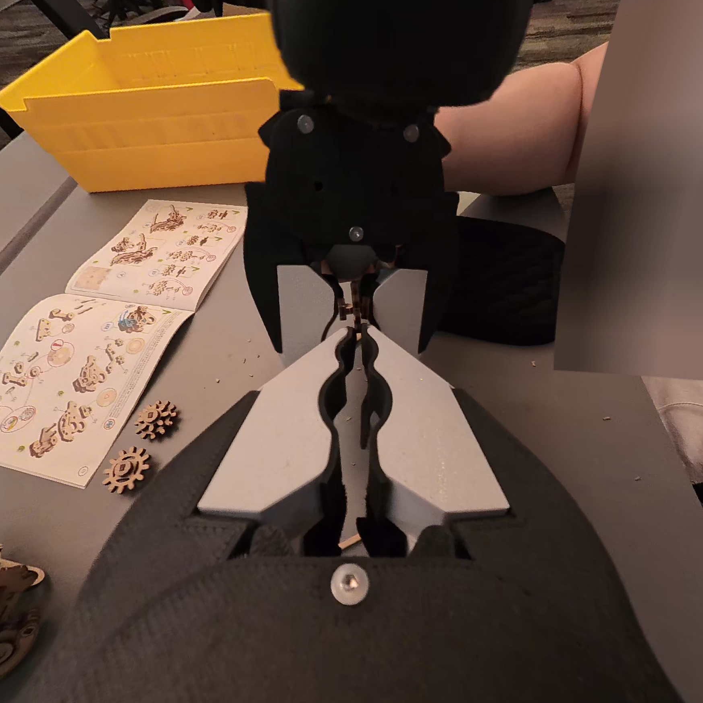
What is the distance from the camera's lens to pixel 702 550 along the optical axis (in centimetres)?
16.8

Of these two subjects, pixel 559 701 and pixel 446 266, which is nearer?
pixel 559 701

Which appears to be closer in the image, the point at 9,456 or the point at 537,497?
the point at 537,497

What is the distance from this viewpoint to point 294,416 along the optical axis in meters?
0.09

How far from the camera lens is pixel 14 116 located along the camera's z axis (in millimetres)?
343

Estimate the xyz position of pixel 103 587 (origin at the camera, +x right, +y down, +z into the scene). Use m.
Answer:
(-0.041, 0.039, 0.054)

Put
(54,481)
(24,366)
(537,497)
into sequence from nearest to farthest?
(537,497), (54,481), (24,366)

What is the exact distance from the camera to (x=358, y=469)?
20.9 centimetres

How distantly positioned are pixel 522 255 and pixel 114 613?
1.018 ft

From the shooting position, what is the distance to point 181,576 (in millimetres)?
55

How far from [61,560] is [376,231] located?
0.26 meters

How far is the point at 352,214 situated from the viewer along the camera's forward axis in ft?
0.44

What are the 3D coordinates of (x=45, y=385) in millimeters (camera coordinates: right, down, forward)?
(-240, 27, 263)

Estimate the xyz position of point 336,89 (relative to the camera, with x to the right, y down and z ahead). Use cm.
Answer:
(-0.2, -4.7, 5.9)

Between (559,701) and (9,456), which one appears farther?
(9,456)

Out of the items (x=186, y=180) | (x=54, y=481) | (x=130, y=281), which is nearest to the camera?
(x=54, y=481)

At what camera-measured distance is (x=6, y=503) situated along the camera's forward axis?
218mm

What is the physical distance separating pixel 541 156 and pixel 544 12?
381.0 centimetres

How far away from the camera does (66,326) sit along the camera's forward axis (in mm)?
286

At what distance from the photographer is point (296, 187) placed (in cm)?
12.9

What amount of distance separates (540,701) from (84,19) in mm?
1523

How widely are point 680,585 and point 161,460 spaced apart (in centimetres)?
31.0

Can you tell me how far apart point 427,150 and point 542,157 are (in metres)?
0.21
